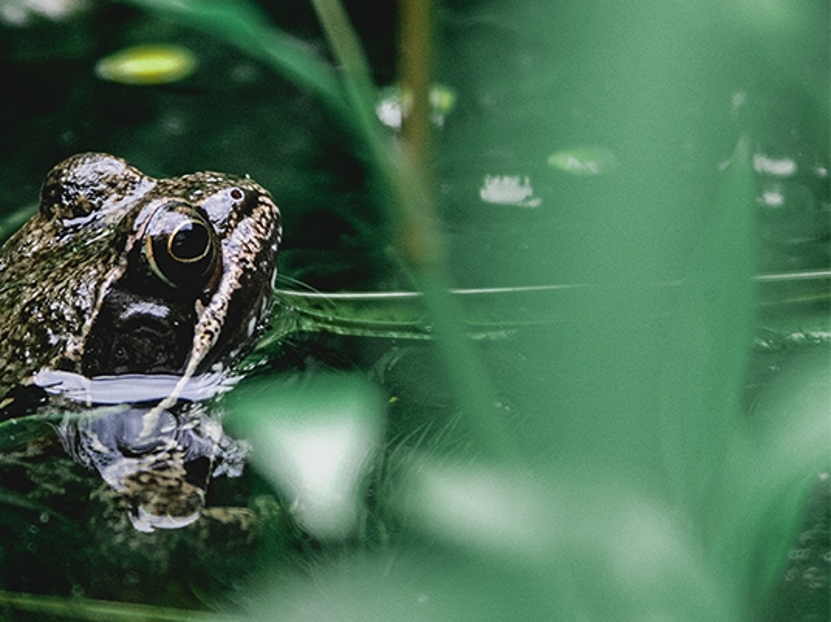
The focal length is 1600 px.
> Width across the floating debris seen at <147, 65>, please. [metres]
0.006 meters
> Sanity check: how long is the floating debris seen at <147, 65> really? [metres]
0.015 meters
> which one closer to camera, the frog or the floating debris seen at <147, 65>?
the frog
